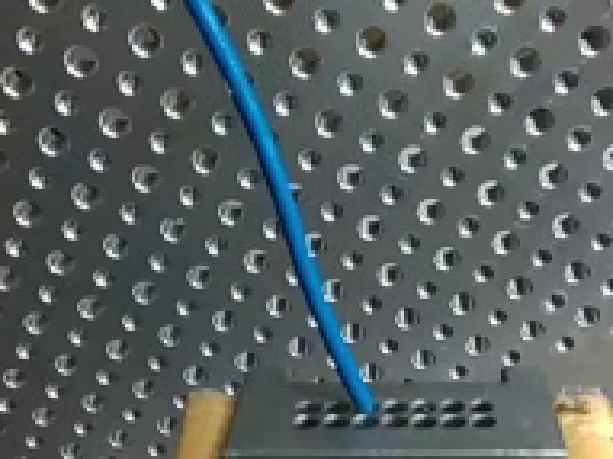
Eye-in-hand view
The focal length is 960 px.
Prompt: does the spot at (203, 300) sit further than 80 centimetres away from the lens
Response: no

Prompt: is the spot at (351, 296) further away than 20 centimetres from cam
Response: yes

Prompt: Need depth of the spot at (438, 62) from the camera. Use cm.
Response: about 27.9 centimetres

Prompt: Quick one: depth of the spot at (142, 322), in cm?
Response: about 33.5 centimetres

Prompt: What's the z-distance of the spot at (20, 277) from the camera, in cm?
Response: about 32.6 centimetres

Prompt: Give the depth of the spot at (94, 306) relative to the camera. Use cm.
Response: about 33.5 centimetres

